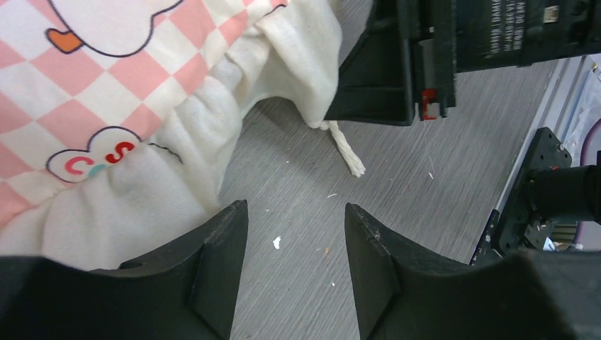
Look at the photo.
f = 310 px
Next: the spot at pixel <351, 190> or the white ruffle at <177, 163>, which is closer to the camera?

The white ruffle at <177, 163> is nearer.

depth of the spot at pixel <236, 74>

Somewhere near 14.7 cm.

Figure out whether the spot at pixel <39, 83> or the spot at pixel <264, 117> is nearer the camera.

the spot at pixel <39, 83>

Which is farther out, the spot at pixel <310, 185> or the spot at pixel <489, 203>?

The spot at pixel <489, 203>, by depth.

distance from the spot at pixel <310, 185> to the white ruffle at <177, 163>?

About 15.2 cm.

